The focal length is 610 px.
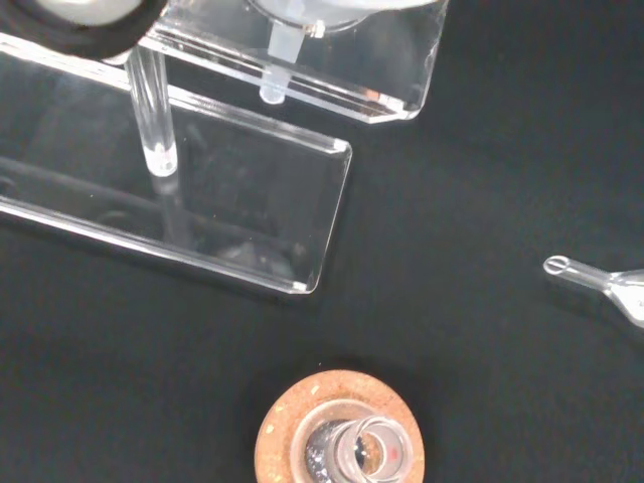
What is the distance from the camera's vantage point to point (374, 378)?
29.8cm

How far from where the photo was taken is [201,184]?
1.109 feet

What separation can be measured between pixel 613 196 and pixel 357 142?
0.534ft

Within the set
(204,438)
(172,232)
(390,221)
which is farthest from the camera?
(390,221)

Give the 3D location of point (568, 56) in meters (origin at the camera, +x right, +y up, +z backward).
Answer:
(0.161, 0.124, -0.413)

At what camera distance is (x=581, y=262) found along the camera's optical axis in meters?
0.36

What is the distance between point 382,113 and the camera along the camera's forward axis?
176 millimetres

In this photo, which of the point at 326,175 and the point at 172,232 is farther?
the point at 326,175

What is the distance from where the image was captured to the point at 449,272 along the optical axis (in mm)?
349

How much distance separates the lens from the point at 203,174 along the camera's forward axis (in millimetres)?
340

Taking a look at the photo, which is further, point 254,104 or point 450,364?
point 254,104

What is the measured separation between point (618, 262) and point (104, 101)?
311 millimetres

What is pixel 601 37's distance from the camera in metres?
0.42

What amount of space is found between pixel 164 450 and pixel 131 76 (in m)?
0.17

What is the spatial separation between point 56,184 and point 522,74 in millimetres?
290

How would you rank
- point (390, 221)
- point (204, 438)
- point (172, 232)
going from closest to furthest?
point (204, 438), point (172, 232), point (390, 221)

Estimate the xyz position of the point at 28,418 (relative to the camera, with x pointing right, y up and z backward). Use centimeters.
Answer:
(-13.8, -8.2, -28.9)

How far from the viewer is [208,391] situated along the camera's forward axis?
306mm

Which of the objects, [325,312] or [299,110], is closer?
[325,312]

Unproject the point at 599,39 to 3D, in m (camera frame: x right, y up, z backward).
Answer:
(0.186, 0.138, -0.422)

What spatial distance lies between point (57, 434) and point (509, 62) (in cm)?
34.0

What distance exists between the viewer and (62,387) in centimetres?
29.6

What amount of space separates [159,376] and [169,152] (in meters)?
0.11
